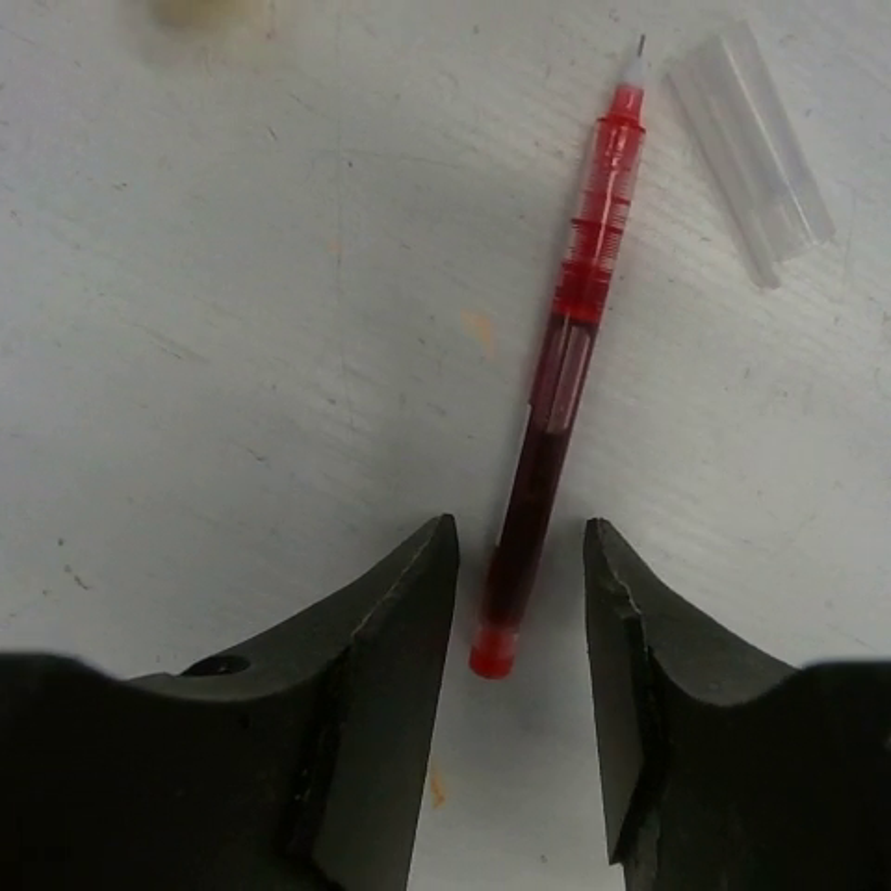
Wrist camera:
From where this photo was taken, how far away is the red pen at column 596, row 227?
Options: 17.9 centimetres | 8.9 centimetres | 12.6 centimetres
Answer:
12.6 centimetres
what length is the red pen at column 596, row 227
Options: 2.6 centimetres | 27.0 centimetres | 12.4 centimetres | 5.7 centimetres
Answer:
12.4 centimetres
